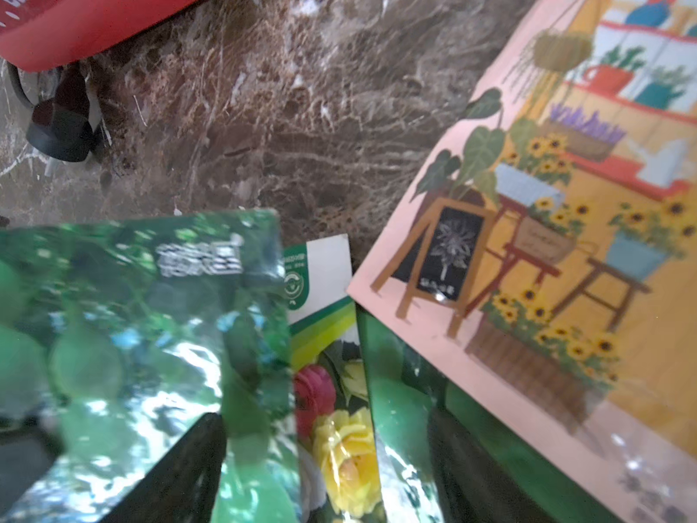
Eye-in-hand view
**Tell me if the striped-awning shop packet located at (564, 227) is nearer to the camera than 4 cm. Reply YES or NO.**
NO

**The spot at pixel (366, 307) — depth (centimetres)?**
10.1 cm

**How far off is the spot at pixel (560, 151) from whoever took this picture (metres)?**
0.082 m

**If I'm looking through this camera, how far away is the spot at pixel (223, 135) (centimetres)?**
14.7 cm

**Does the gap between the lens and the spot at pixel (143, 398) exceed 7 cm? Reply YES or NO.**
YES

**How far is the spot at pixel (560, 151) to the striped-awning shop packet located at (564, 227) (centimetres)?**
1.9 cm

